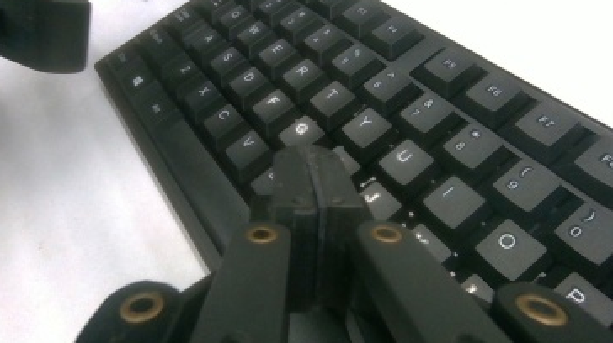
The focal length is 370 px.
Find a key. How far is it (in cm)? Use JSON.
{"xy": [512, 254], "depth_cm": 9.9}
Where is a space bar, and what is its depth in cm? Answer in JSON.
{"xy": [219, 207], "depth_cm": 13.2}
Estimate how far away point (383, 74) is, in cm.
14.1
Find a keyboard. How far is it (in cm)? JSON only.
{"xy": [285, 63], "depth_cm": 16.0}
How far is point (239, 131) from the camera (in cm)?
14.7
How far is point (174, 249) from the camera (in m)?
0.146
